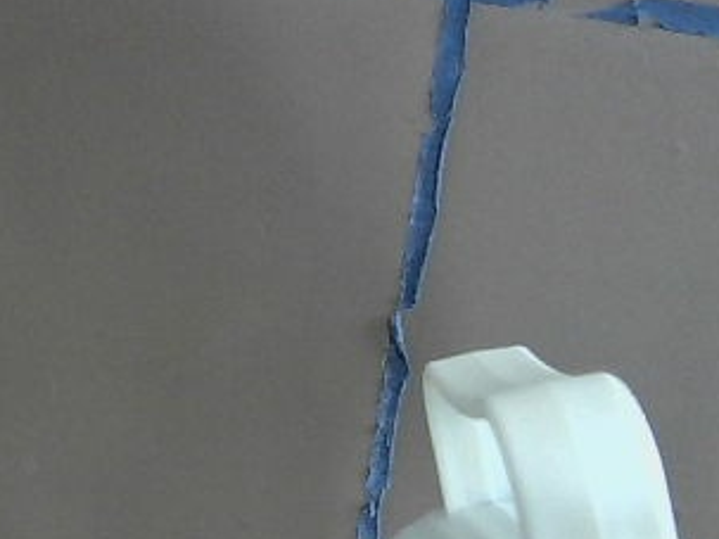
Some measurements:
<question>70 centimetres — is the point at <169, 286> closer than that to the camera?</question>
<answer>Yep</answer>
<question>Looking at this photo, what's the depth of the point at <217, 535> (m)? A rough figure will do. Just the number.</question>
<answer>0.36</answer>
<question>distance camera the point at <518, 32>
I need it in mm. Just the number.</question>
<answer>351</answer>
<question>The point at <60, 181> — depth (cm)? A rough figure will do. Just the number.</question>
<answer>33</answer>
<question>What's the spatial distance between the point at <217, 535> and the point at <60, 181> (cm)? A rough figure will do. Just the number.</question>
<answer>13</answer>
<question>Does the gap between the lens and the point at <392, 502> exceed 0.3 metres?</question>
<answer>Yep</answer>
